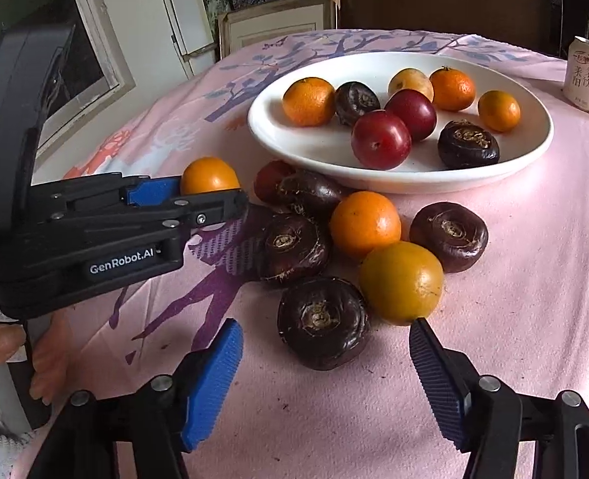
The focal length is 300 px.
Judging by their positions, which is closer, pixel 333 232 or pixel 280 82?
pixel 333 232

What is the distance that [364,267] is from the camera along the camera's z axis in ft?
0.425

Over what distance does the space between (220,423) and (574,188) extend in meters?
0.271

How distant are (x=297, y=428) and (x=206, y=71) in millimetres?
591

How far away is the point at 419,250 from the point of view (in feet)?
0.391

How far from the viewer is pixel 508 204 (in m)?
0.160

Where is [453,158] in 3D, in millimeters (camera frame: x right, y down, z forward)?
(99, -52, 168)

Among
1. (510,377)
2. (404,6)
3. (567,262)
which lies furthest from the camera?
(404,6)

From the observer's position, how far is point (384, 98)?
0.271m

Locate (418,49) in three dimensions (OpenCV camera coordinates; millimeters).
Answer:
(188, -307, 387)

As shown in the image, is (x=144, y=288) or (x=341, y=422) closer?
(x=341, y=422)

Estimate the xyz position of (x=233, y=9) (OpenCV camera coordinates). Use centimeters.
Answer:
(-36.9, -123.8, 127.5)

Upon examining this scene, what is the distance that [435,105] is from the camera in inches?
9.25

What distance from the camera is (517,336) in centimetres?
10.8

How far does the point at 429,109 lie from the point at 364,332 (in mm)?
159

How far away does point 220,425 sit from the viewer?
0.117 m

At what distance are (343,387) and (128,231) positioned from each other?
108mm

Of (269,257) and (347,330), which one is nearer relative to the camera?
(347,330)

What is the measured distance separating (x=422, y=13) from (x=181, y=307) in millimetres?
1218

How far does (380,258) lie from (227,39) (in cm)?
157.4

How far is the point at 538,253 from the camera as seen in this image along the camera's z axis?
0.131m

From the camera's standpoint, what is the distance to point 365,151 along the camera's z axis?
17.8cm

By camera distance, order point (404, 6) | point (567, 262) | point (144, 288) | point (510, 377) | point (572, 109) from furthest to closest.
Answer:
point (404, 6) → point (572, 109) → point (144, 288) → point (567, 262) → point (510, 377)
